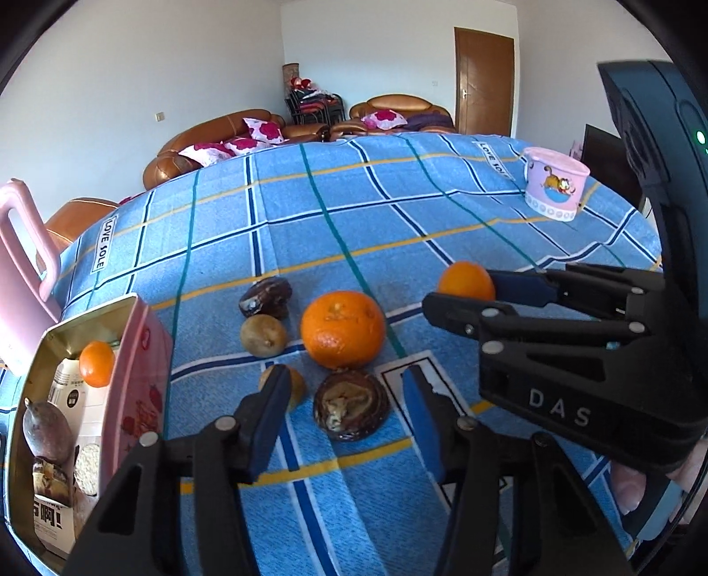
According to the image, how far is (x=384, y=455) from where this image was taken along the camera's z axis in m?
0.115

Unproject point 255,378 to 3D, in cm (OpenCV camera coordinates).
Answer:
(-5.5, 4.5, 15.2)

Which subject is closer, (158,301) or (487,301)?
(487,301)

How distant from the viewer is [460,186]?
32.6 centimetres

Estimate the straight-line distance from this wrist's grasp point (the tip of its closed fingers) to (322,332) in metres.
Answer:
0.024

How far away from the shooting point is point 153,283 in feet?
0.742

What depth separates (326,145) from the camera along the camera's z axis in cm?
34.0

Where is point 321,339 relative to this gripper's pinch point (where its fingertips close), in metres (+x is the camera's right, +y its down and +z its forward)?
(-0.013, -0.016, 0.007)

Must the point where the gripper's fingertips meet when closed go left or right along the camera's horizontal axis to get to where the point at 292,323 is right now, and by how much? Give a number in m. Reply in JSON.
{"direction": "left", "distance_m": 0.036}

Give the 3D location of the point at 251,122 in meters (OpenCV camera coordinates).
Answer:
(-1.050, -1.987, 2.376)

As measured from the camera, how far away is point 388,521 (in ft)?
0.294

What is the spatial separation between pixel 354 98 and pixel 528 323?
4366mm

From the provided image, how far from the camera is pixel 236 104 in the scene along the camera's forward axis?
2462 millimetres

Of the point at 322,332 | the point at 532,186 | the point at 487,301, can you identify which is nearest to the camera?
the point at 487,301

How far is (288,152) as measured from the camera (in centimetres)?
33.1

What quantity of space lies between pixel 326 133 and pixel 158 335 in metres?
3.521

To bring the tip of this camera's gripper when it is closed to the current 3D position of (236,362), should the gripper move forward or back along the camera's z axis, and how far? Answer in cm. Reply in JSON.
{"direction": "forward", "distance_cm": 3.0}

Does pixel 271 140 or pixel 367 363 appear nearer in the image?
pixel 367 363

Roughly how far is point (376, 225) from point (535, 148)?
289mm

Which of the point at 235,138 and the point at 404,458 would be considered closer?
the point at 404,458

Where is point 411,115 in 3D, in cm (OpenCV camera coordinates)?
(82.8, -237.4, 277.0)

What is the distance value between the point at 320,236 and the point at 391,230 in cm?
6.9

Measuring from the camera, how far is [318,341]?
0.451ft

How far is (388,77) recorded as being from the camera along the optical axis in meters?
2.862

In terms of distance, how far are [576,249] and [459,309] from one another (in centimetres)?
25.3

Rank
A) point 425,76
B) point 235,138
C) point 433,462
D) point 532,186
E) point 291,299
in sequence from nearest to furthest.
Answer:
point 433,462, point 291,299, point 532,186, point 235,138, point 425,76

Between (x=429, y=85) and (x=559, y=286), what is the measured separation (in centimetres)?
424.4
